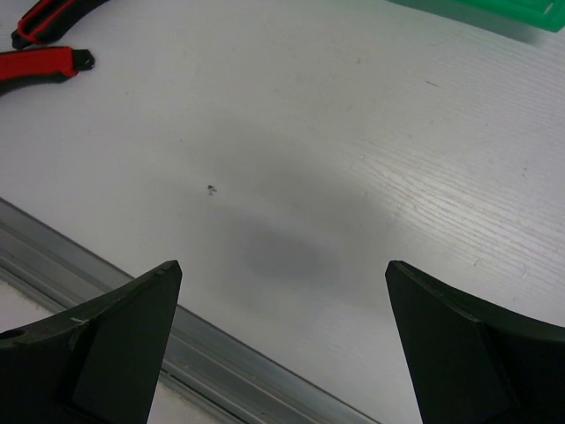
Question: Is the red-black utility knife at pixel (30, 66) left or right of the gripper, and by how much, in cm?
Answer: 24.9 cm left.

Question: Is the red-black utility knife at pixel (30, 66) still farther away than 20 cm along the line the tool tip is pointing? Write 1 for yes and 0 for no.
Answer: 1

